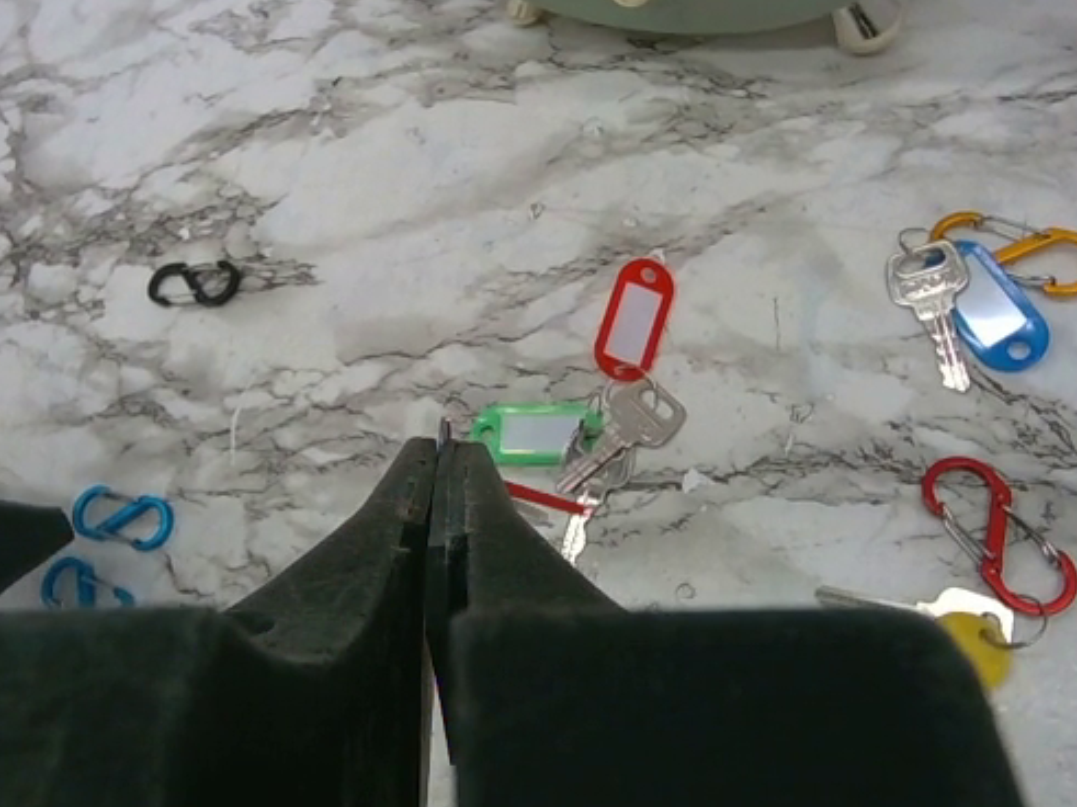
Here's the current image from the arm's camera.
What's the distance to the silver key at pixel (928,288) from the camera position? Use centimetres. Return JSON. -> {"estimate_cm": 29.0}
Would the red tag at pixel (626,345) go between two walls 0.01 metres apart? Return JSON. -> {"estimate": false}
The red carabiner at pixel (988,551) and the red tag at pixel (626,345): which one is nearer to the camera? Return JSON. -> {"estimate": "red carabiner"}
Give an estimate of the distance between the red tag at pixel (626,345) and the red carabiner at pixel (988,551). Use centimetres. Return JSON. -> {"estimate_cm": 13.1}
